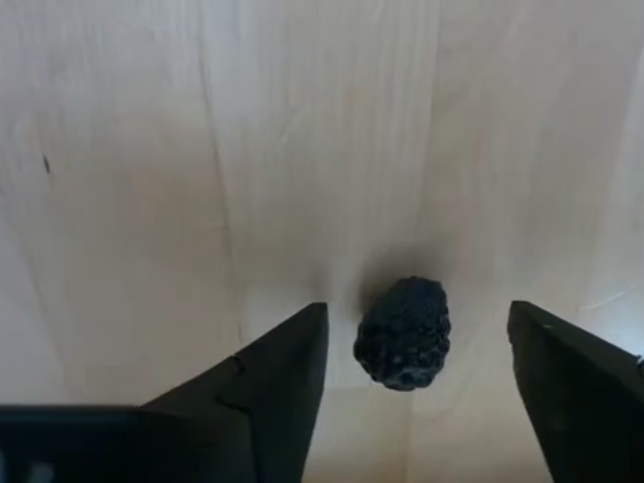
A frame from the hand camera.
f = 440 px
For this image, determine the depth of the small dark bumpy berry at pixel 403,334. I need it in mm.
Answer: Around 97mm
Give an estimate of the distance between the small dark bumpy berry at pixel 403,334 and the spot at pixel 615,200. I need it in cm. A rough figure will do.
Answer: Around 6cm
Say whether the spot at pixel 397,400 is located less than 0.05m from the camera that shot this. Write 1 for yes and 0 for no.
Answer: 0
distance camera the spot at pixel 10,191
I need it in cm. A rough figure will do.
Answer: Around 10cm
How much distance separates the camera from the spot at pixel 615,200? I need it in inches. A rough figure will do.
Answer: Around 4in
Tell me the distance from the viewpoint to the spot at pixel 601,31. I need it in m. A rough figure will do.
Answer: Around 0.09m
